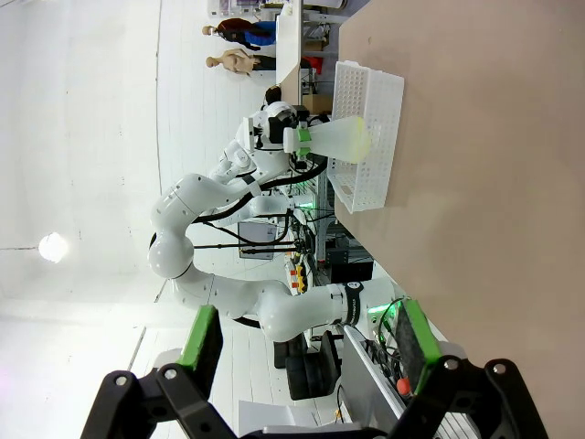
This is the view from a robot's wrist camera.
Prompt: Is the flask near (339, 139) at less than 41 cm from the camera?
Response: nope

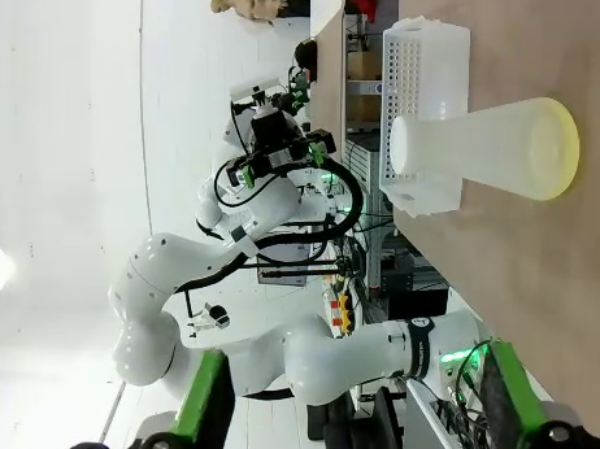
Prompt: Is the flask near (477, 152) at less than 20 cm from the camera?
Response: nope

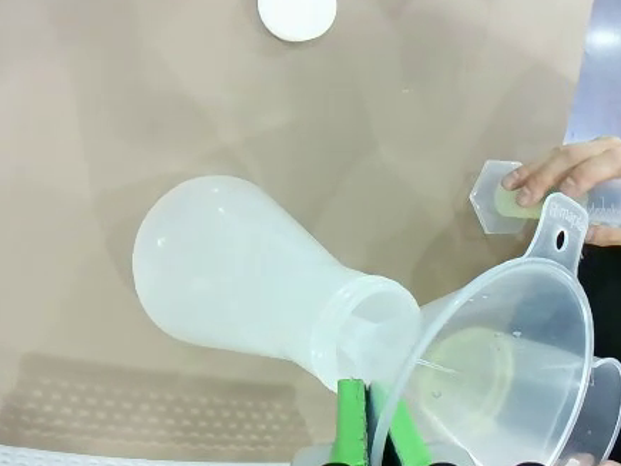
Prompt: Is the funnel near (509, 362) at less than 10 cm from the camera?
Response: nope

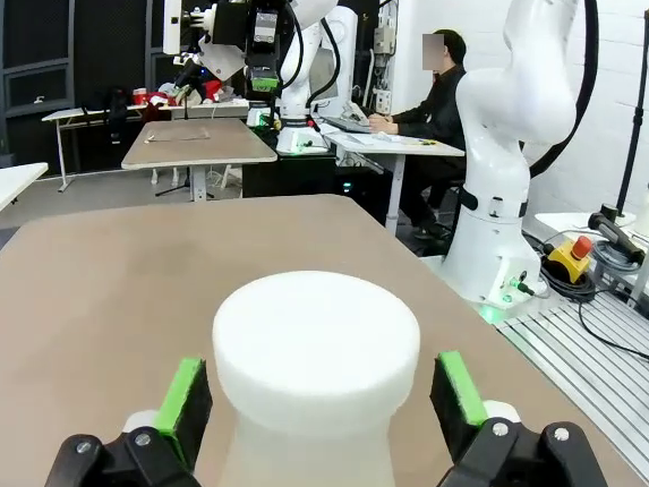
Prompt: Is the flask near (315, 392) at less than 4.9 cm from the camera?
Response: nope

